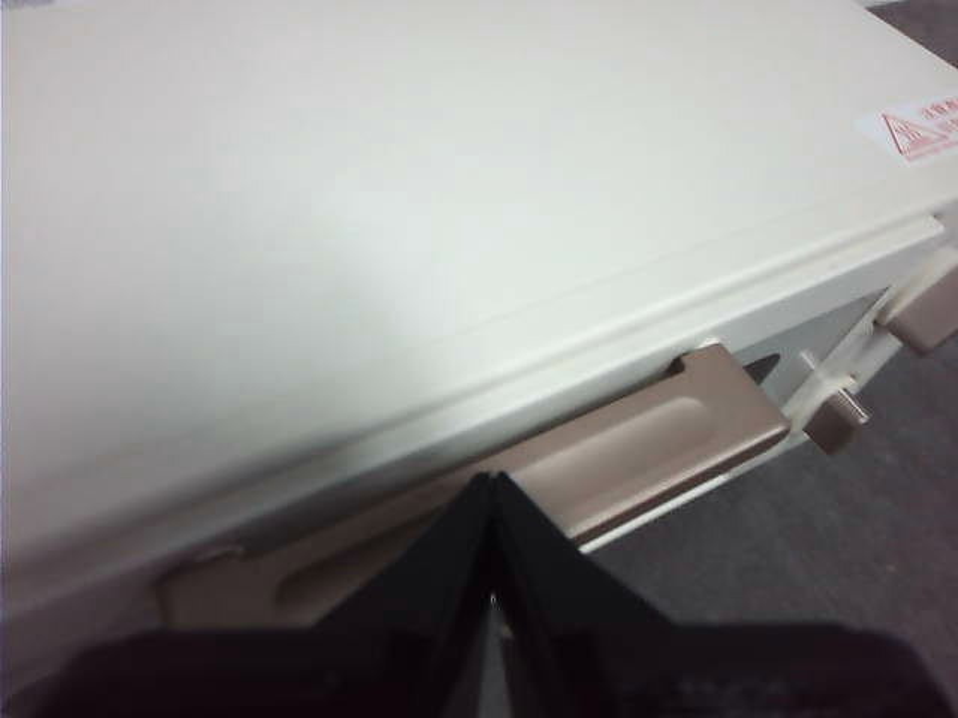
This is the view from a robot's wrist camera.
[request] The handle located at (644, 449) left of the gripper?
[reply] nope
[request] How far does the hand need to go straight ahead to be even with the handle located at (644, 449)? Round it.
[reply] In the gripper's forward direction, the gap from the tips to the handle located at (644, 449) measures 0.02 m.
